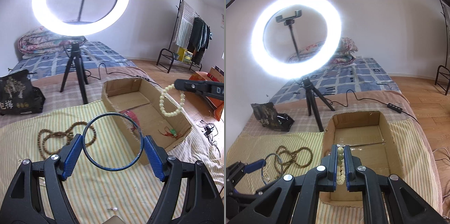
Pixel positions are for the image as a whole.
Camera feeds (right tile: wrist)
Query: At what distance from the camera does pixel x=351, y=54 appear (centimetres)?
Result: 94.2 centimetres.
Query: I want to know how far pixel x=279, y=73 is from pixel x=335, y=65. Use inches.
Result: 34.2 inches.
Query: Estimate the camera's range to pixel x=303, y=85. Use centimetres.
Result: 34.4 centimetres.
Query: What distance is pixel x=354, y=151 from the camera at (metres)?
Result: 0.289 metres.
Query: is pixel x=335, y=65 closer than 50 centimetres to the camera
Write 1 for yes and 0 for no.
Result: 0
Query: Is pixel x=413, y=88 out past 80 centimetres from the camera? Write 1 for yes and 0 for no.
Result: 1
